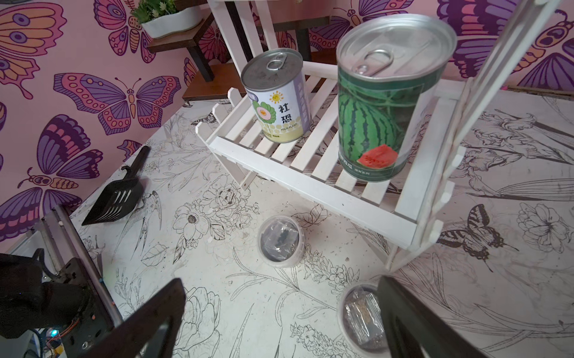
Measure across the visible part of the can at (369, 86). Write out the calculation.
Real span ≈ 6.6 cm
Edges: (338, 73), (423, 109)
Span in the image = √((423 - 338)² + (109 - 73)²) = 92 px
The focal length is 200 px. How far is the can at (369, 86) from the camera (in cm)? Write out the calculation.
Distance from the camera = focal length · real span / span in the image = 200 · 6.6 / 92 = 14.3 cm
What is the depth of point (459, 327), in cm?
24.3
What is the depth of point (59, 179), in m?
0.533
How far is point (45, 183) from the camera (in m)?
0.517
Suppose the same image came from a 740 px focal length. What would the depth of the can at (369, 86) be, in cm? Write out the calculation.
Distance from the camera = focal length · real span / span in the image = 740 · 6.6 / 92 = 53.1 cm
